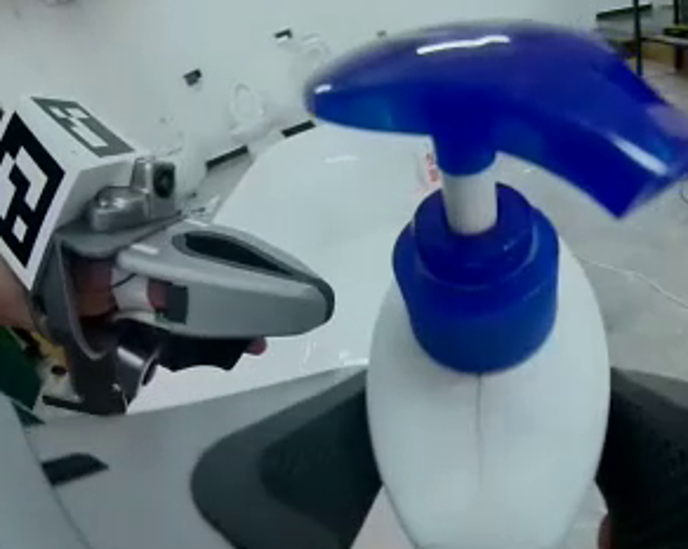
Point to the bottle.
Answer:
(486, 418)

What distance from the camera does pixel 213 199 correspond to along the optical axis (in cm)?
352.6

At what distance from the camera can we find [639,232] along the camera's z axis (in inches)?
39.76

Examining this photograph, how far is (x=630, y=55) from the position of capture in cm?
216.3

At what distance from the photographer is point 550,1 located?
2.815 metres

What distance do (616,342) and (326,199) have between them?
1.253 m

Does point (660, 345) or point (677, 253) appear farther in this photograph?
point (677, 253)

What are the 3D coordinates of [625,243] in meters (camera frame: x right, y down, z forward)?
(0.996, -0.073, 1.016)

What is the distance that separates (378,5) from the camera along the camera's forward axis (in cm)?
314.4

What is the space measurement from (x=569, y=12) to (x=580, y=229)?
368.4 cm

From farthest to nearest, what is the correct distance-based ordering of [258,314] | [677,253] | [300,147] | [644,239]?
[300,147]
[644,239]
[677,253]
[258,314]

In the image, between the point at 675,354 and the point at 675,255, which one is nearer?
the point at 675,354

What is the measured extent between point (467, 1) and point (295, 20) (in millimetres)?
1864

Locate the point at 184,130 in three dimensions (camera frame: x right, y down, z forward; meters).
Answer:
(-1.895, -1.513, 4.066)

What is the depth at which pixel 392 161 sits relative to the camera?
147.3 cm

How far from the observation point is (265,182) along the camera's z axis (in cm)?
145.6

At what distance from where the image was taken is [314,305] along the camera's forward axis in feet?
0.709

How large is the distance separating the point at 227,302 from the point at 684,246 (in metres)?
1.381
